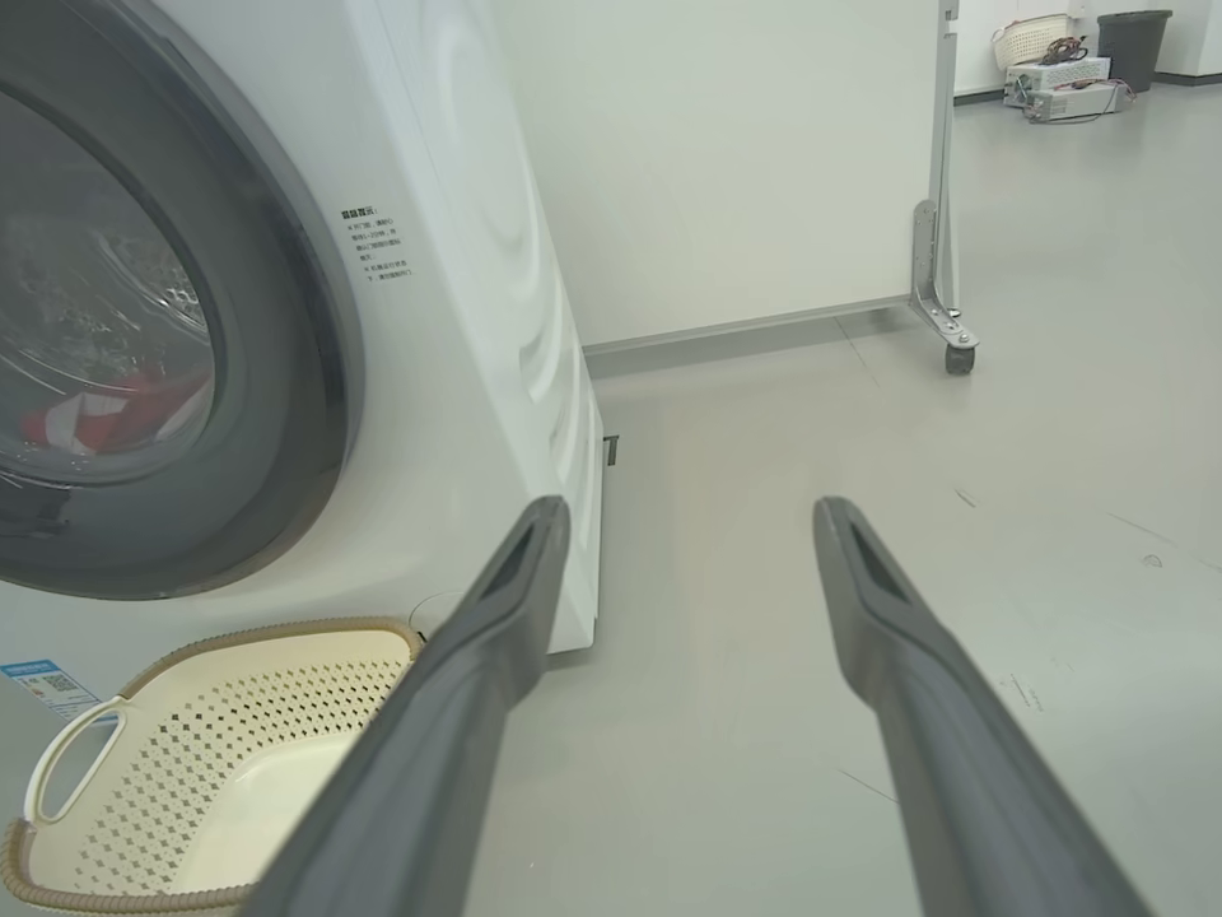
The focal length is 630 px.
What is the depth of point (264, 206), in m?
0.34
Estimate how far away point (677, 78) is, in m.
0.84
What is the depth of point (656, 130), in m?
0.88
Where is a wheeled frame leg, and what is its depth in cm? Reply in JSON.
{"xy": [941, 316], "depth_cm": 104.3}
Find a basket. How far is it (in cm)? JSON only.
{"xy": [245, 715], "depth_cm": 59.0}
